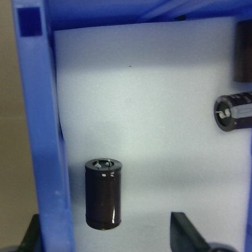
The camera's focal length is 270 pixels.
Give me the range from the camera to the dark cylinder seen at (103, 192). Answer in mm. 220
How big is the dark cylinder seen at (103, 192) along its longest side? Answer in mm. 59
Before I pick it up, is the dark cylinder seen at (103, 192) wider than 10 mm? Yes.
